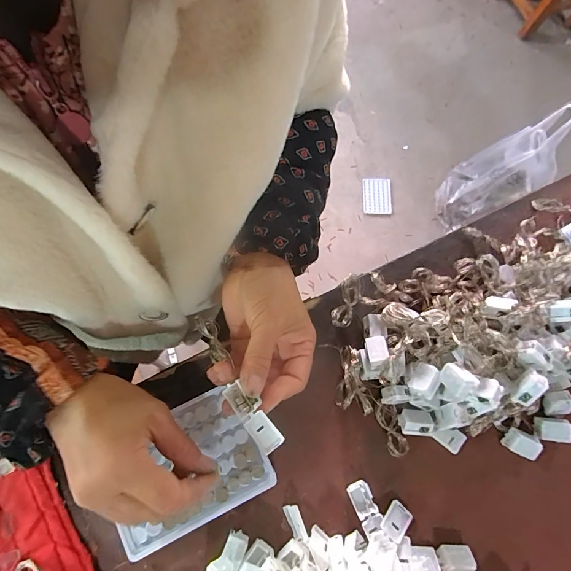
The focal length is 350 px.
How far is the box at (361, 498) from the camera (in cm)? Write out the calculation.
Edges: (354, 482), (370, 517)
Real size ≈ 3.4 cm
Apparent size = √((370 - 354)² + (517 - 482)²) = 38 px
Distance from the camera = focal length × real size / apparent size = 350 × 3.4 / 38 = 31.3 cm
